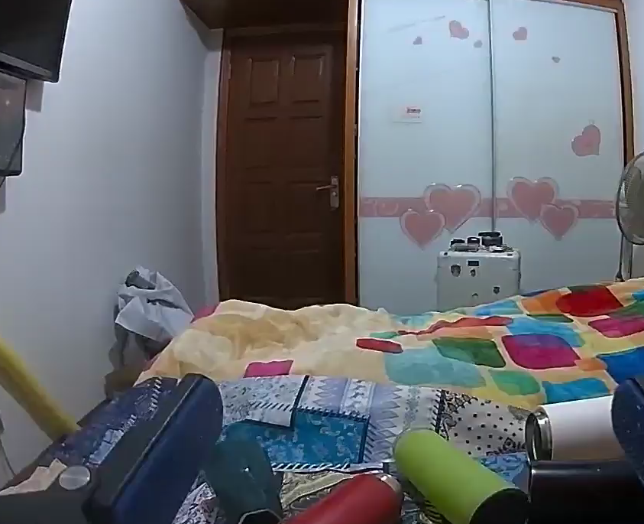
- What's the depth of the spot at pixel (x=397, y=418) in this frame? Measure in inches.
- 28.0 in.
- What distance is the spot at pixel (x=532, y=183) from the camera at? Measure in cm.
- 221.4 cm.
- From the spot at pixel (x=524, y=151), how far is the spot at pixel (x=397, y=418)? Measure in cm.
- 192.9 cm.
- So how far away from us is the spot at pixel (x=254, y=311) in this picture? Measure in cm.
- 110.3 cm.
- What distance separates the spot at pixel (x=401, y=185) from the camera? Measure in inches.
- 91.4 in.
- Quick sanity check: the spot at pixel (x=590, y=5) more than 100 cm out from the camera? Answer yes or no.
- Yes.
